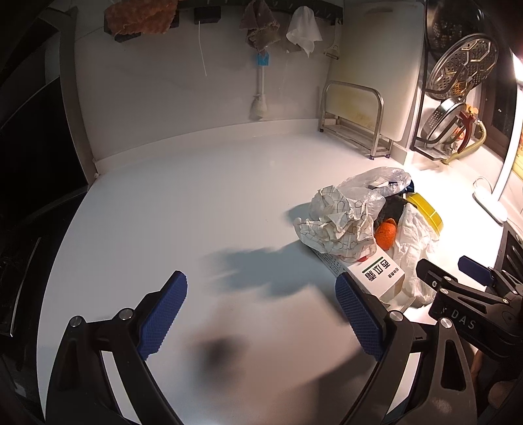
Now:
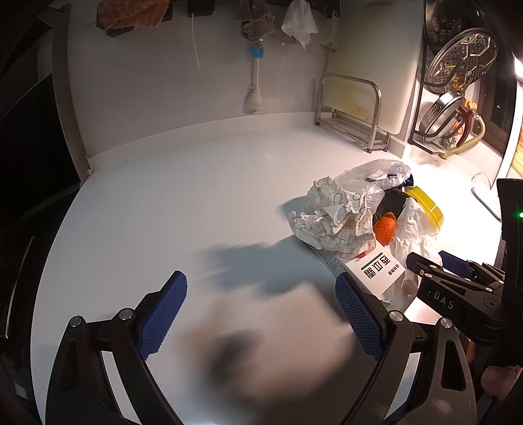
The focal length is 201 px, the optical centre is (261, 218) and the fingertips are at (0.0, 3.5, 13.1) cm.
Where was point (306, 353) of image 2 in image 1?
[308, 352]
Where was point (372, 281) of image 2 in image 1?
[373, 284]
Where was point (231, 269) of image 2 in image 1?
[238, 272]
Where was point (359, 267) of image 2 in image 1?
[361, 270]
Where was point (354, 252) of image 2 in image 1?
[356, 256]
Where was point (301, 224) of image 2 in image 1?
[306, 229]
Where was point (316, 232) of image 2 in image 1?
[320, 238]
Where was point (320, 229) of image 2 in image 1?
[324, 235]
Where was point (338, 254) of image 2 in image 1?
[341, 258]
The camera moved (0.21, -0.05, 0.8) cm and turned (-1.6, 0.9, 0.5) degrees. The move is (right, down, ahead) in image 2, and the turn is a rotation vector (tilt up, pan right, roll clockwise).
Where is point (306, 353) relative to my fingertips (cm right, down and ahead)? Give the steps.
Match in image 1: (308, 352)
Lens distortion: too large to triangulate
Depth by eye ≈ 12.5 cm
Right of the camera ≈ 3.4 cm
Down from the camera ≈ 10.2 cm
From the fingertips = (right, down, depth) - fingertips = (3.4, 10.2, 12.5) - (0.0, 3.5, 13.1) = (3.4, 6.7, -0.6) cm
Between the fingers? no
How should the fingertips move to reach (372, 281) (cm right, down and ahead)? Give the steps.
Match in image 1: (373, 284)
Lens distortion: too large to triangulate
Depth by eye ≈ 14.1 cm
Right of the camera ≈ 9.1 cm
Down from the camera ≈ 5.2 cm
From the fingertips = (right, down, depth) - fingertips = (9.1, 5.2, 14.1) - (0.0, 3.5, 13.1) = (9.1, 1.7, 1.0) cm
Between the fingers? no
